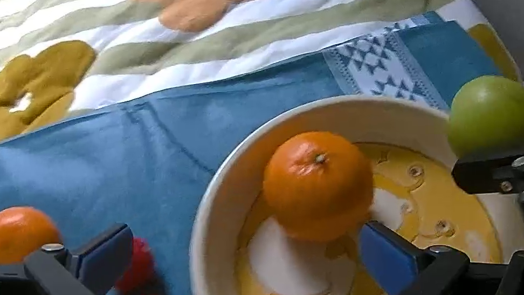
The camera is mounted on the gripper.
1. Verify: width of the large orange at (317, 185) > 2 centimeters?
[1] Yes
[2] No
[1] Yes
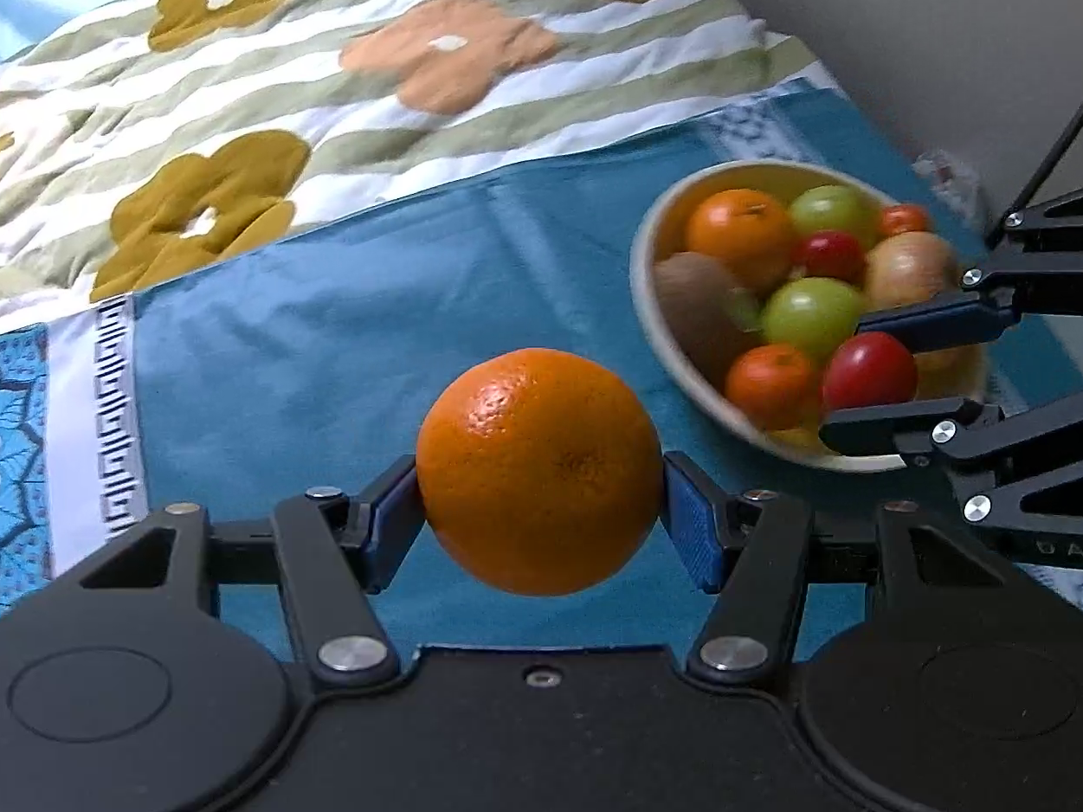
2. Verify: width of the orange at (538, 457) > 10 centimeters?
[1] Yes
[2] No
[2] No
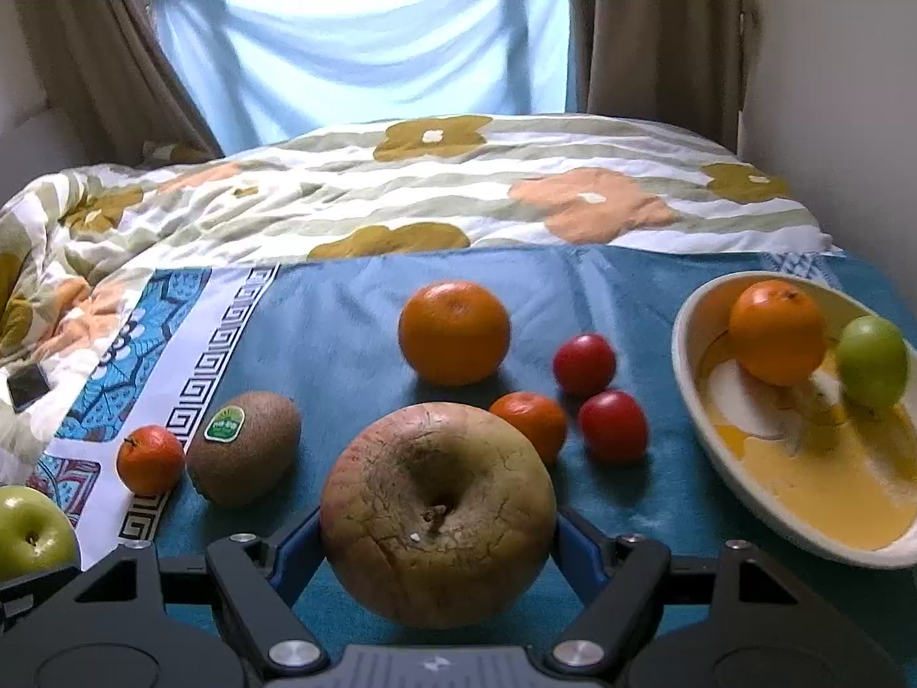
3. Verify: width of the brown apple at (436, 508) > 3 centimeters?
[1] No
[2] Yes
[2] Yes
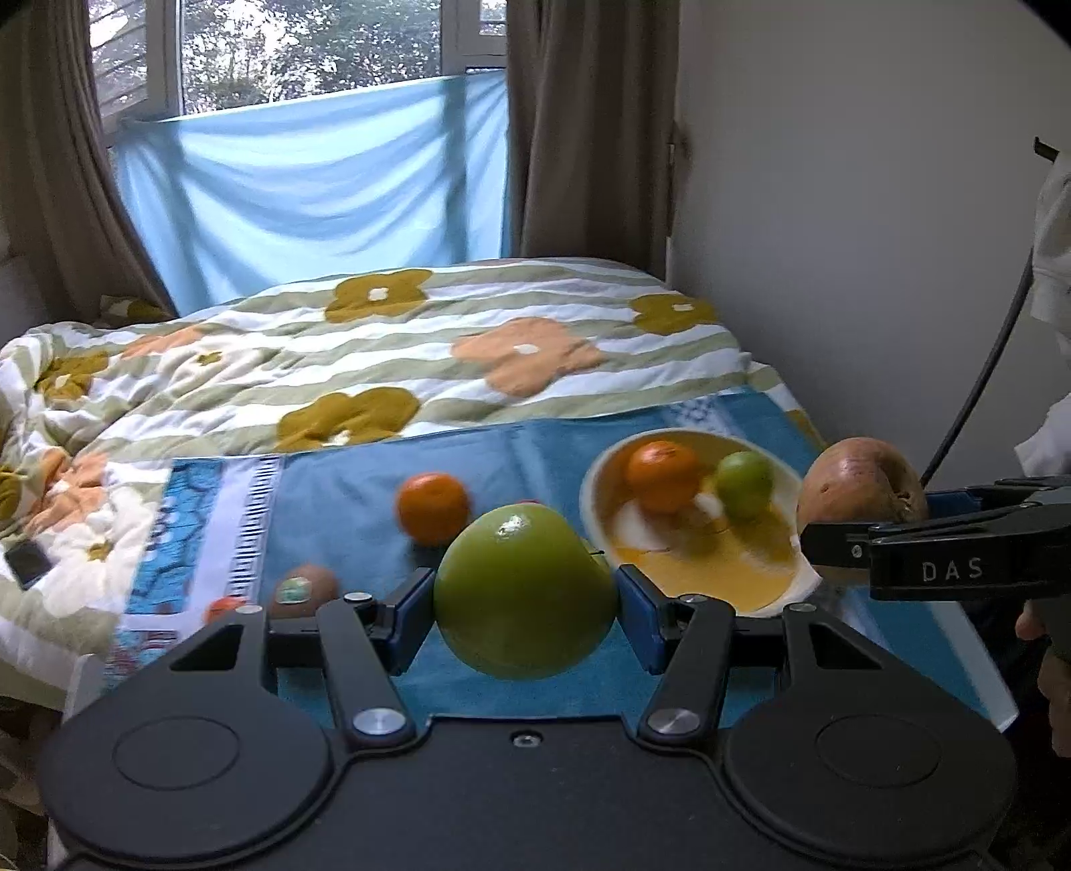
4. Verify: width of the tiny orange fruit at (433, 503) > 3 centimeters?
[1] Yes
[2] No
[1] Yes
